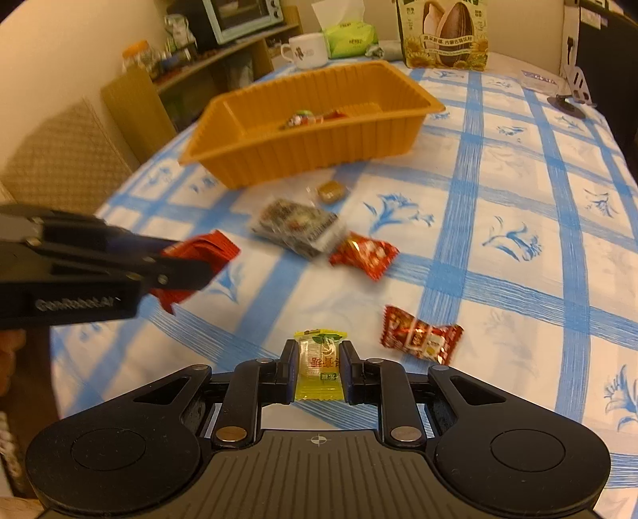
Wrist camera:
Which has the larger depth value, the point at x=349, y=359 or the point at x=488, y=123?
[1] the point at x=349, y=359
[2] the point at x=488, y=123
2
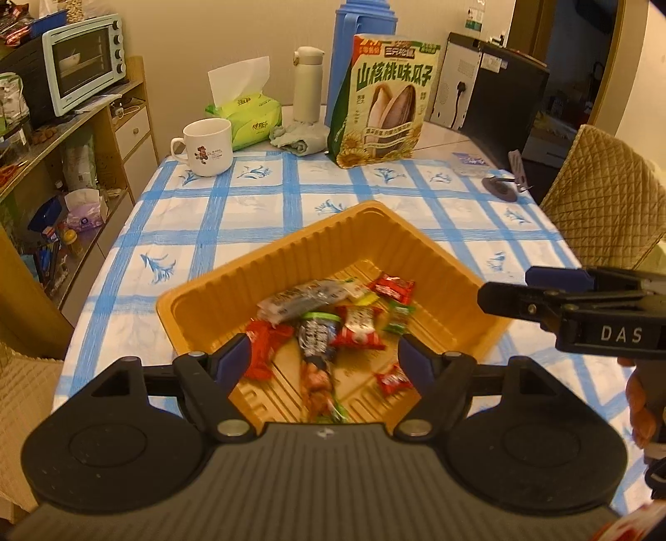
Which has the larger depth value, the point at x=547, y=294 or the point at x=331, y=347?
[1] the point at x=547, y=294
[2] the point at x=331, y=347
2
